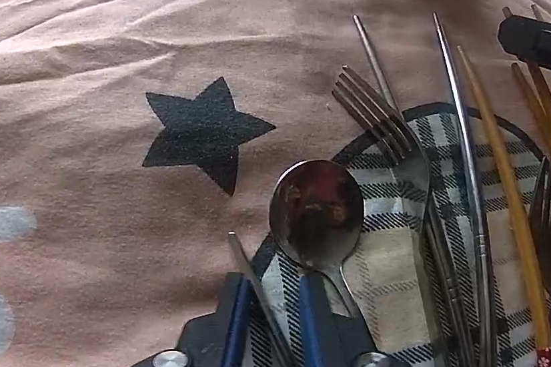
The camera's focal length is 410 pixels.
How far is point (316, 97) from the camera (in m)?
0.159
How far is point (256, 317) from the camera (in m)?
0.124
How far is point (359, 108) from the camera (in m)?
0.161
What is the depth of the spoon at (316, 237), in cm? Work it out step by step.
True span ≈ 3.0 cm
Edges: (271, 236), (359, 239)
Span in the image = √((359 - 271)² + (239 - 236)²) = 88 px
Depth = focal length × true span / span in the image = 410 × 3.0 / 88 = 14.0 cm
